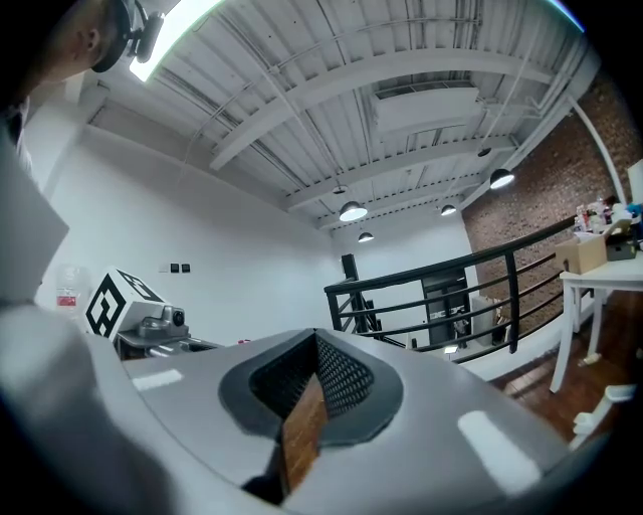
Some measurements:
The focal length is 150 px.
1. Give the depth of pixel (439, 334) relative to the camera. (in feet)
15.1
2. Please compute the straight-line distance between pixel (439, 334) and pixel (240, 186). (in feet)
25.4
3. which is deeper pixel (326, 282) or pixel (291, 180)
pixel (326, 282)
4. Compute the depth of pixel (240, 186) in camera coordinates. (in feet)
7.1
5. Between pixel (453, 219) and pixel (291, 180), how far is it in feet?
20.5
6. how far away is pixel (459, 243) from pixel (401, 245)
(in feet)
7.9
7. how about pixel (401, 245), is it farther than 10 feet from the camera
yes
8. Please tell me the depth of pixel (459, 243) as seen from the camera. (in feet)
15.3
